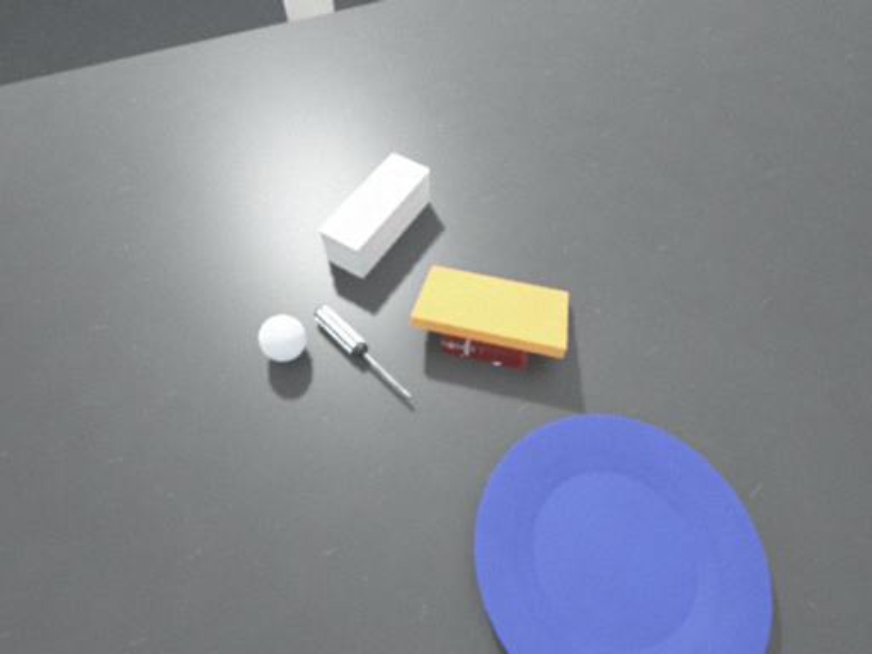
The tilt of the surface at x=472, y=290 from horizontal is 20 degrees.
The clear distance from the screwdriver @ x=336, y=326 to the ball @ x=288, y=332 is 21 mm.
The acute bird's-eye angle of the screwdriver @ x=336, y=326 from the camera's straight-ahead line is 46 degrees.
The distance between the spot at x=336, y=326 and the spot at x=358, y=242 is 94 mm.
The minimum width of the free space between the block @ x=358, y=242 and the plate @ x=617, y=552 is 258 mm.
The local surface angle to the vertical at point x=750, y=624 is 77 degrees.
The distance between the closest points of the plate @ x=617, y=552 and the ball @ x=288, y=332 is 226 mm.
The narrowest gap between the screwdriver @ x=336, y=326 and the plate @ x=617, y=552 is 108 mm.
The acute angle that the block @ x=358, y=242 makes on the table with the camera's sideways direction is 58 degrees.
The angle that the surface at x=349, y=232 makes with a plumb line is 89 degrees.
